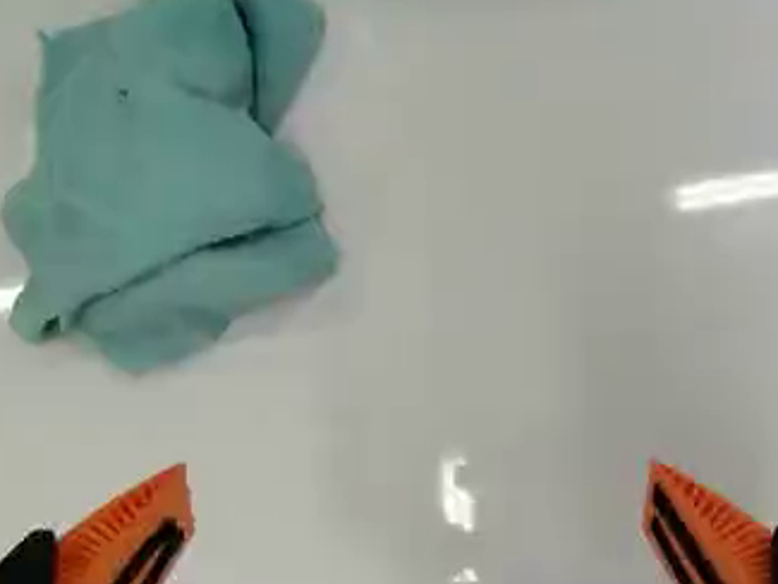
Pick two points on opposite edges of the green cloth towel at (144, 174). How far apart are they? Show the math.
Actual span ≈ 17.3 cm
Endpoints: (20, 181), (304, 165)
Span in the image = √((304 - 20)² + (181 - 165)²) = 284 px
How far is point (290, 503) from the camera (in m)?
0.310
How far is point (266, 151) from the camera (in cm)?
31.1
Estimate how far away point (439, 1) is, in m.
0.353
